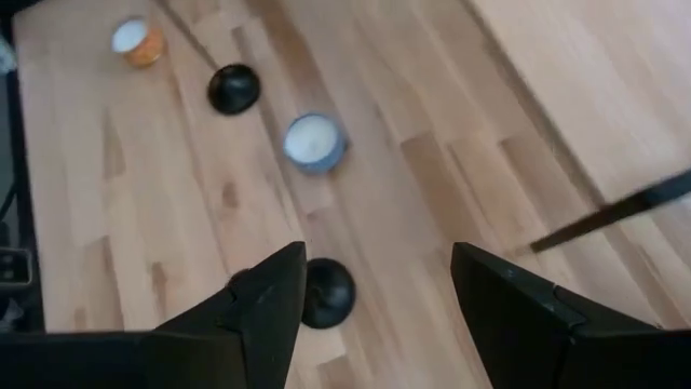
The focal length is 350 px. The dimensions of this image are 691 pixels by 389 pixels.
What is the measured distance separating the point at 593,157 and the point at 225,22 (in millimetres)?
481

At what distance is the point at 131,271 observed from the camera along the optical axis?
0.402 meters

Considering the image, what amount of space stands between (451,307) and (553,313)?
0.971 ft

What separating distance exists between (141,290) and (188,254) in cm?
6.6

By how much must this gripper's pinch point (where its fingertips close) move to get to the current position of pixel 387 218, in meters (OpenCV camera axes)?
(0.026, 0.005, 0.262)

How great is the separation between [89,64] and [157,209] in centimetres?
26.3

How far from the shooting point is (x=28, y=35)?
53.4 cm

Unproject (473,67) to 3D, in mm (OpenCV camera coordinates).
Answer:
(138, -147, 399)

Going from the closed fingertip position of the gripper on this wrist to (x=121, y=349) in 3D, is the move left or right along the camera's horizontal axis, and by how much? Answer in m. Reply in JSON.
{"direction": "left", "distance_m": 0.033}

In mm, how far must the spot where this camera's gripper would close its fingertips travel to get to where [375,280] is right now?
257

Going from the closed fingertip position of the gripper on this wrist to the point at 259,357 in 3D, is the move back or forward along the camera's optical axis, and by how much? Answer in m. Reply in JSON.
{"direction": "back", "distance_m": 0.043}

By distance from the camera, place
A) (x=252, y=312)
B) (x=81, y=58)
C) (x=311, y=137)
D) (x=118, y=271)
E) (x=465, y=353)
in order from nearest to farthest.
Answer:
(x=252, y=312)
(x=465, y=353)
(x=311, y=137)
(x=118, y=271)
(x=81, y=58)

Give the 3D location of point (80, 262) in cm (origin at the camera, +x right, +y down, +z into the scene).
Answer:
(-32.7, 7.9, 41.6)

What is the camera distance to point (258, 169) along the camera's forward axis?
0.410m

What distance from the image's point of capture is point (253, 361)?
6.3 cm

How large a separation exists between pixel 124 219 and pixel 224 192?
5.15 inches

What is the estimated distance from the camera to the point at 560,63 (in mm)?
383

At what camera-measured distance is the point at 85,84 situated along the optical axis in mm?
489

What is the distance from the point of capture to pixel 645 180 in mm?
340

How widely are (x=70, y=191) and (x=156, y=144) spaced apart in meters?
0.128

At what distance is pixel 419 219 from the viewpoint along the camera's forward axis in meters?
0.365

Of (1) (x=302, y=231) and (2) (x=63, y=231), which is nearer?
(1) (x=302, y=231)

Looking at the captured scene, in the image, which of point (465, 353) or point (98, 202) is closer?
point (465, 353)

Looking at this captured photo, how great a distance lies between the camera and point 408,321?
34.2 cm

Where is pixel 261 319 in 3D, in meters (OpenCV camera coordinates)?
(-0.017, 0.023, 0.066)

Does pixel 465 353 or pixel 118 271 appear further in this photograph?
pixel 118 271

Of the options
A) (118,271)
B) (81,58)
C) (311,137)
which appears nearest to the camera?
(311,137)
